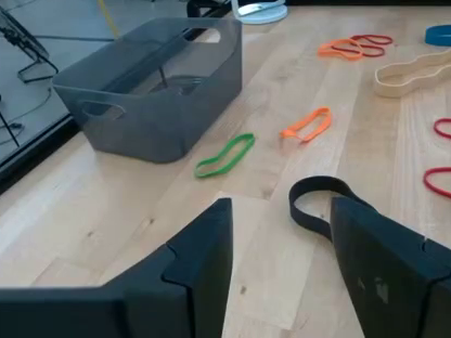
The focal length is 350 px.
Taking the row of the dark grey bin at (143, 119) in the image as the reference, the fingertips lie below it.
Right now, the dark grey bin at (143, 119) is 235mm from the gripper tips.
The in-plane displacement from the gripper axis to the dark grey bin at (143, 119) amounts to 104mm left and 30mm down.
